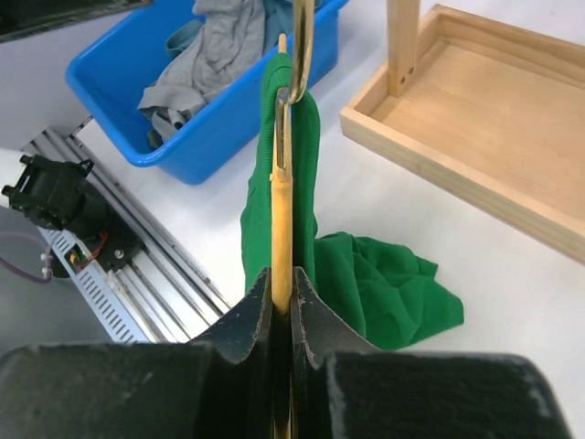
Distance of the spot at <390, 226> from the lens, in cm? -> 46.3 cm.
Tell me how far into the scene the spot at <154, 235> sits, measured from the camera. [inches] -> 21.7 in.
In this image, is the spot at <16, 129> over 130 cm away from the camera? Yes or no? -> No.
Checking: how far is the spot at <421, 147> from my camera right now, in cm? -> 44.0 cm.
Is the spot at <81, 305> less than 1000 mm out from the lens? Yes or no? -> Yes.
